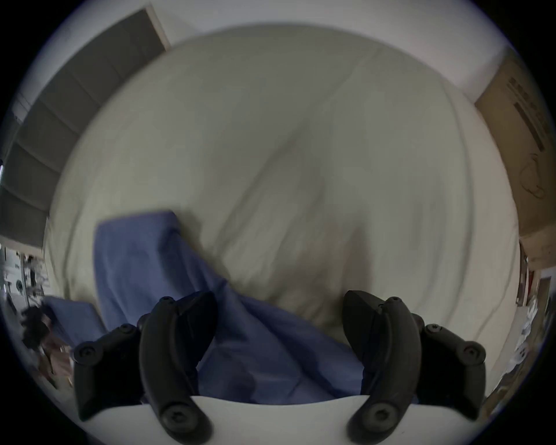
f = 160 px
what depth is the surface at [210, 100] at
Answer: Approximately 131 millimetres
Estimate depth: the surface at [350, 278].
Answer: Approximately 92 millimetres
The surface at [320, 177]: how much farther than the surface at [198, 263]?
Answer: Approximately 26 millimetres
